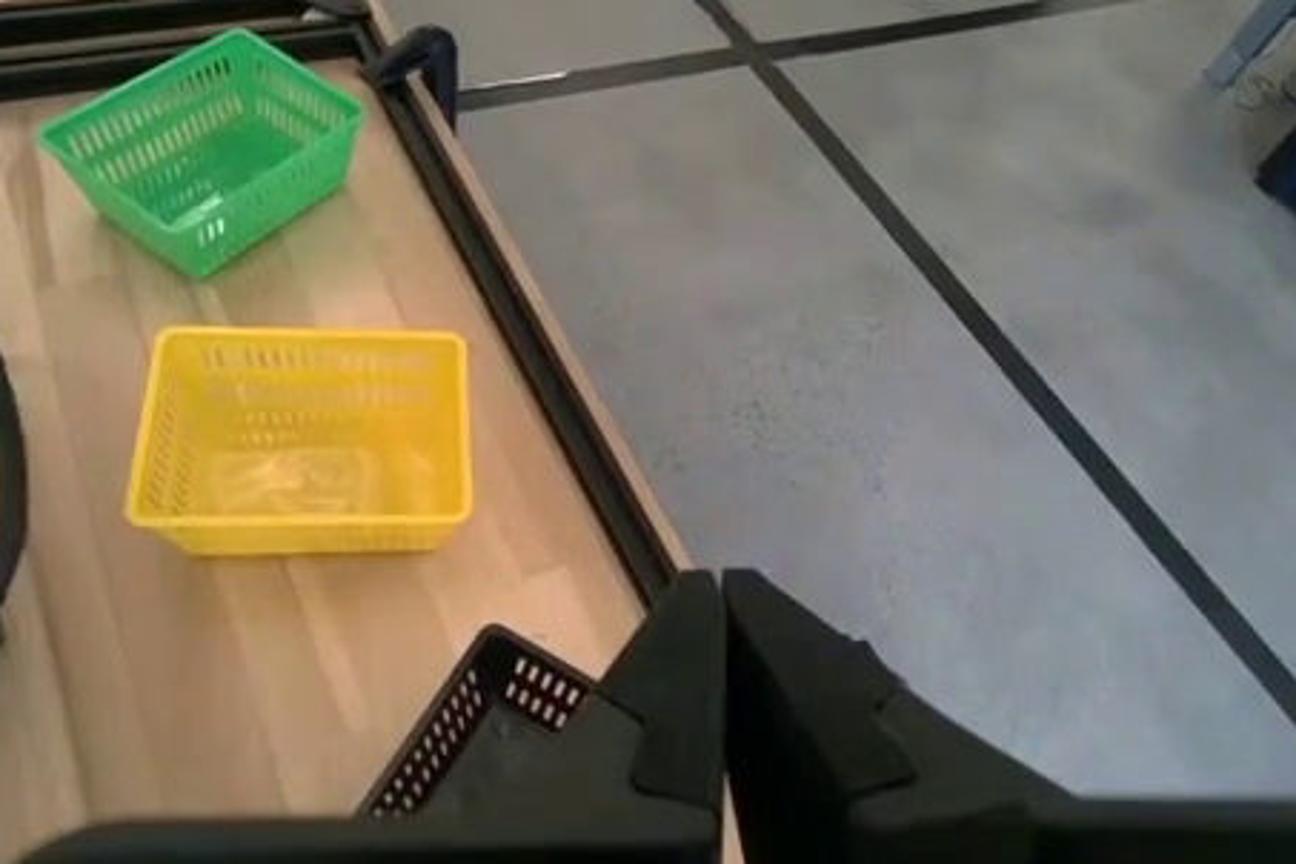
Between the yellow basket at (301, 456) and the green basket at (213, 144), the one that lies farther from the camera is the green basket.
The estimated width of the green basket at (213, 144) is 15.3 cm.
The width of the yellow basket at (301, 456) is 15.3 cm.
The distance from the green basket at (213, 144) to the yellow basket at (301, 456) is 25.0 cm.
